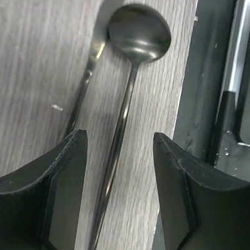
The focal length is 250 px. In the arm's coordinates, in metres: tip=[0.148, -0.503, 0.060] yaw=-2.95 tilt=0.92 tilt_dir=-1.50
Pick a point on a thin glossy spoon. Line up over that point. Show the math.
Thin glossy spoon: pixel (139, 32)
Where the gripper would land: (110, 131)
Offset right in the image ≈ 0.021 m
Offset up in the image ≈ 0.075 m
Image right, in the arm's axes = (cos(yaw), sin(yaw)) = (cos(-2.95), sin(-2.95)) = (-0.982, -0.190)
Image up, in the arm's axes = (-sin(yaw), cos(yaw)) = (0.190, -0.982)
Move = offset right * image right + offset up * image up = 0.021 * (-0.982, -0.190) + 0.075 * (0.190, -0.982) = (-0.006, -0.078) m
New position = tip + move = (0.148, -0.503) + (-0.006, -0.078) = (0.142, -0.581) m
Length of the move = sqrt((-0.006)^2 + (-0.078)^2) = 0.078 m
Already lined up (within 0.02 m)? 0.078 >= 0.02, so no
